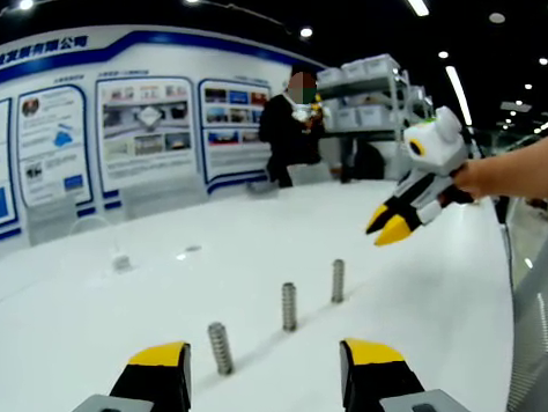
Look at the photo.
Which is the far one, pixel (140, 278) or pixel (353, 288)? -> Pixel (140, 278)
Calculate the distance from pixel (140, 278) to pixel (220, 404). -> 0.31 metres
Give the 3D distance separating pixel (102, 65) and pixel (353, 288). -> 2.42 metres
